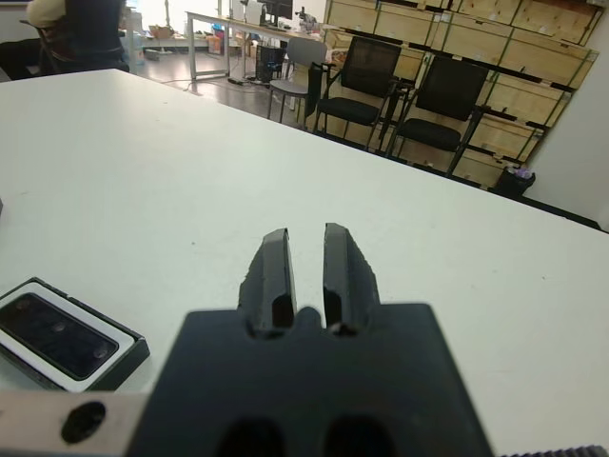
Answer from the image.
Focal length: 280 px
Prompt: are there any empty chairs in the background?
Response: yes, there are a few

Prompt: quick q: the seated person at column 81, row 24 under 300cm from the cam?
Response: yes

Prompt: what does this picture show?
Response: it's a gripper's view across a mostly bare white table in an office or workshop-like room.

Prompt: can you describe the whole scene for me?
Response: a dark two-fingered gripper reaches out over a big white tabletop, with a black and white rectangular object lying on the left. behind the table there are some chairs against a wall of light wooden panels, plus a desk with a monitor. someone is sitting at the far left, only partly in view.

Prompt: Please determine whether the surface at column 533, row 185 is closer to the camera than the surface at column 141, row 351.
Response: no

